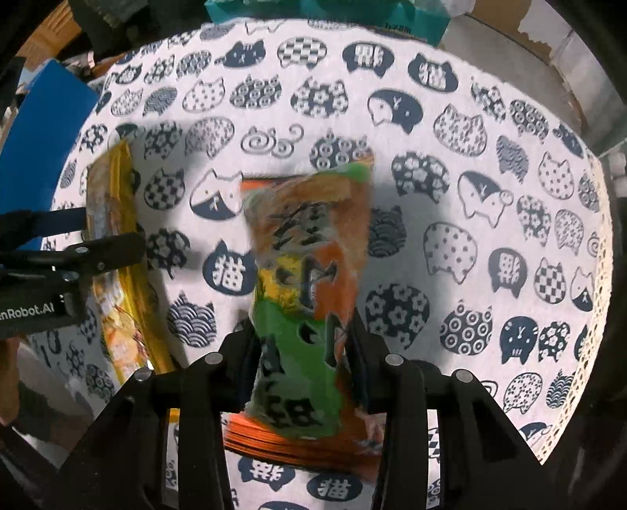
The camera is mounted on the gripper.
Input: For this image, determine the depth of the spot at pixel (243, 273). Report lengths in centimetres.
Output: Estimated at 14.6 centimetres.
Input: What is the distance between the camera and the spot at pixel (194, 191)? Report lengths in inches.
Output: Approximately 6.1 inches.
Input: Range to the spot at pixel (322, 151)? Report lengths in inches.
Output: It's about 5.8 inches away.
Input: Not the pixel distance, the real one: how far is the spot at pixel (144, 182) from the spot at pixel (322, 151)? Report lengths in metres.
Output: Roughly 0.143 metres in a straight line.
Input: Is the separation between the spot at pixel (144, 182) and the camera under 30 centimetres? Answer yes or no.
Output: yes
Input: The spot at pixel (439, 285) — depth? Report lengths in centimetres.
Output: About 13.0 centimetres.
